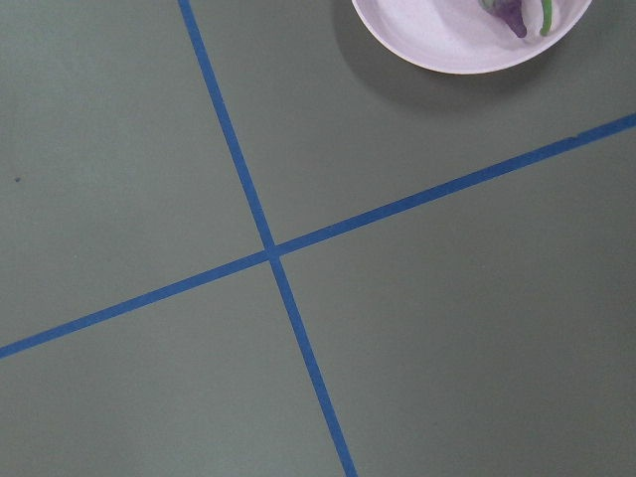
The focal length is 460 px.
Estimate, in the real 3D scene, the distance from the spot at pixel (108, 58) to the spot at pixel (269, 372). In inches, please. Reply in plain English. A straight line from the spot at pixel (108, 58) to the spot at pixel (269, 372) would be 13.0 in long.
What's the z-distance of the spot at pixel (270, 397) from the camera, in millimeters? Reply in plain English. Measured from the camera, the spot at pixel (270, 397) is 414 mm away.
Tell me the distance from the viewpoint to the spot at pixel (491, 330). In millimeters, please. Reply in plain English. From the lens, the spot at pixel (491, 330) is about 384 mm away.
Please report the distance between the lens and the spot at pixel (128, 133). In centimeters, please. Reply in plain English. In camera coordinates, the spot at pixel (128, 133) has a depth of 43.2 cm.
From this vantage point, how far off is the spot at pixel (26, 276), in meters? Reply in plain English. In camera coordinates, the spot at pixel (26, 276) has a depth of 0.451 m.
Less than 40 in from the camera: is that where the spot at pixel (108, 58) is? yes
